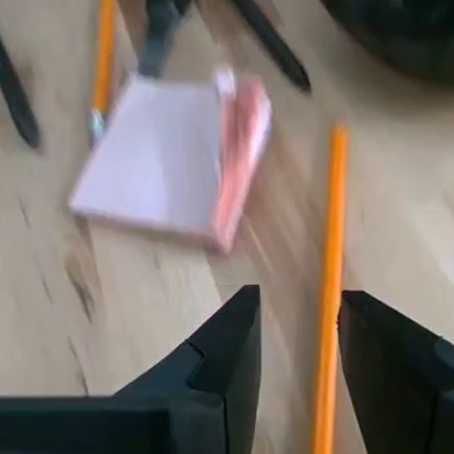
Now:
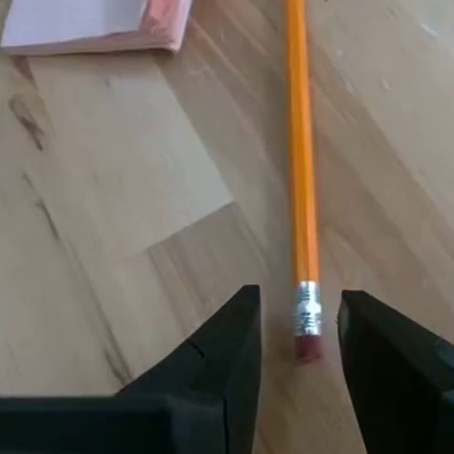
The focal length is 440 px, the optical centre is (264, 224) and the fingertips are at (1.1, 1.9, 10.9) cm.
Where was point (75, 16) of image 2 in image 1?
[140, 197]
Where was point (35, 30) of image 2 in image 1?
[104, 199]
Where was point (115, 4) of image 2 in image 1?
[181, 199]
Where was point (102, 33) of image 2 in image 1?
[163, 218]
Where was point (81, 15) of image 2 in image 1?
[146, 198]
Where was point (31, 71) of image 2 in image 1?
[91, 236]
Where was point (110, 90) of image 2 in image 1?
[159, 271]
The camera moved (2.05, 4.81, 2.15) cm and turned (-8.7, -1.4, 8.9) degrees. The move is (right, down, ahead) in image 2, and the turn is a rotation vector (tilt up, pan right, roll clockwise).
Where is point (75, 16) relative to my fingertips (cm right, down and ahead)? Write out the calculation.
Match in image 1: (140, 197)
Lens distortion: small
With the camera's turn undone = (140, 197) rotated by (8.7, 1.4, -8.9) degrees = (141, 149)
Parallax in y = 149 − 16 = 133 px
Pixels from centre = 149 − 224 = -75 px
Depth = (focal length × move down − pixels from centre × move ahead) ÷ parallax = (440 × 4.81 − (-75) × 2.15) ÷ 133 = (2116.4 − (-161.25)) ÷ 133 = 2277.65 ÷ 133 = 17.1 cm
Right of the camera = (x − centre x) × depth ÷ focal length = (75 − 264) × 17.1 ÷ 440 = -7.3 cm
Down from the camera = (y − centre y) × depth ÷ focal length = (16 − 224) × 17.1 ÷ 440 = -8.1 cm
Offset = (right, down, depth) − fingertips = (-7.3, -8.1, 17.1) − (1.1, 1.9, 10.9) = (-8.4, -10.0, 6.2) cm
If I closed now, would that point be between the fingertips? no
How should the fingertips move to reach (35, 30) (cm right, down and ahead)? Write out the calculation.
Match in image 1: (104, 199)
Lens distortion: small
With the camera's turn undone = (104, 199) rotated by (8.7, 1.4, -8.9) degrees = (106, 156)
Parallax in y = 156 − 30 = 126 px
Pixels from centre = 156 − 224 = -68 px
Depth = (focal length × move down − pixels from centre × move ahead) ÷ parallax = (440 × 4.81 − (-68) × 2.15) ÷ 126 = (2116.4 − (-146.2)) ÷ 126 = 2262.6 ÷ 126 = 18.0 cm
Right of the camera ≈ -9.5 cm
Down from the camera ≈ -8.1 cm
Offset = (right, down, depth) − fingertips = (-9.5, -8.1, 18.0) − (1.1, 1.9, 10.9) = (-10.6, -10.0, 7.1) cm
If I closed now, would that point be between the fingertips? no
